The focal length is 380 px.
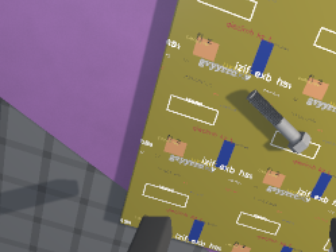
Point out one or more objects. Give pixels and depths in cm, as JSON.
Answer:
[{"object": "bolt", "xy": [281, 123], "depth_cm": 20.8}, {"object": "book", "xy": [304, 54], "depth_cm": 19.8}]

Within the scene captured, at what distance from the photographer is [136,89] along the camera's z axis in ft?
0.795

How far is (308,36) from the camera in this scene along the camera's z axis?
194 mm

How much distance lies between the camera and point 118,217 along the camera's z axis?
0.292m

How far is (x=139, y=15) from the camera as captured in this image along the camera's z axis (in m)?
0.222

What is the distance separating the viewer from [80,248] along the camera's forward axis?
12.31 inches

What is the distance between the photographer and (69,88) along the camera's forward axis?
0.253 meters

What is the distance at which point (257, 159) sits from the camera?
0.233m

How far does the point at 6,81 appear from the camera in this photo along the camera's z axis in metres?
0.261
